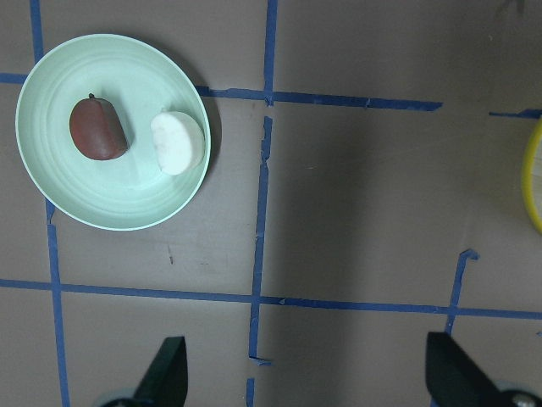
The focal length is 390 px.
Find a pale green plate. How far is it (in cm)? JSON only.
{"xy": [121, 194], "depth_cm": 44.2}
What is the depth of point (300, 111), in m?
0.423
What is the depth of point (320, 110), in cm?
42.2
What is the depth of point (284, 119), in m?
0.425
